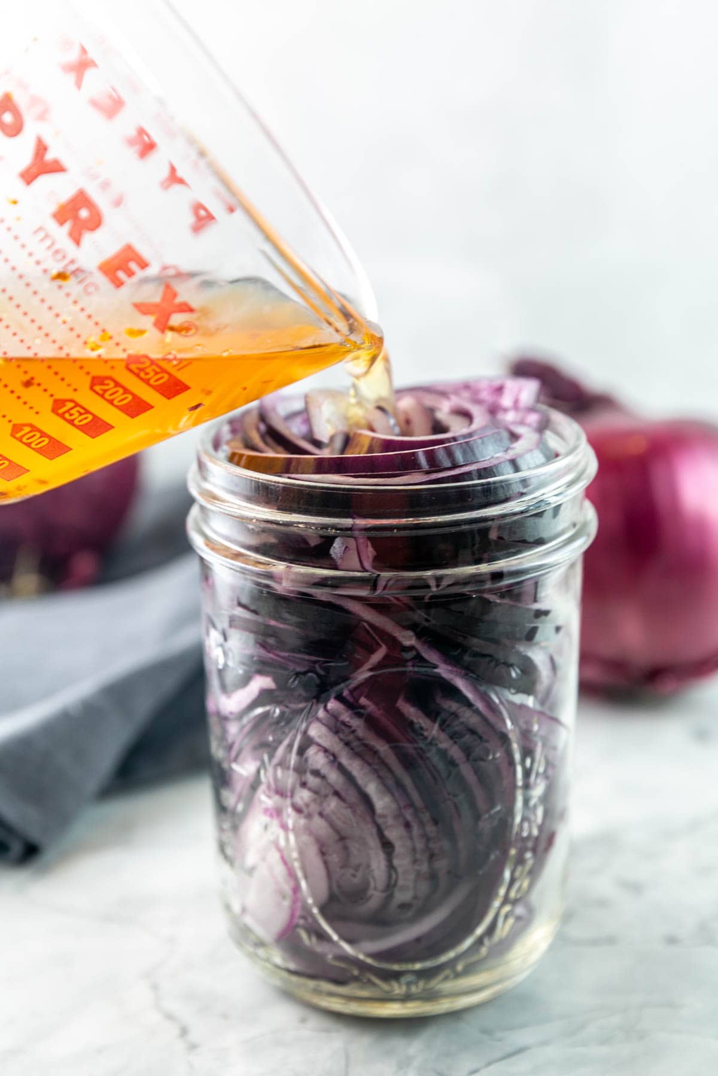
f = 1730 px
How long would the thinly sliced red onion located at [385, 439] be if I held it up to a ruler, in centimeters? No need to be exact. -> 7 centimeters
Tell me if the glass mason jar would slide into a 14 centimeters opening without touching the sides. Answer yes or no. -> yes
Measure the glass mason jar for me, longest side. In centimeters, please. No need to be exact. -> 11 centimeters
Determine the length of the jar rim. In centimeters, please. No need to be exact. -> 8 centimeters
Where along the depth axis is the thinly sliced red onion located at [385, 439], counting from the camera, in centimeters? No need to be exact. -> 37 centimeters
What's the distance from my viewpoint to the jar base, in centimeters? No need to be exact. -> 39 centimeters
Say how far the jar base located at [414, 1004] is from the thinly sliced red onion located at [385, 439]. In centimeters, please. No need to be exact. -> 13 centimeters
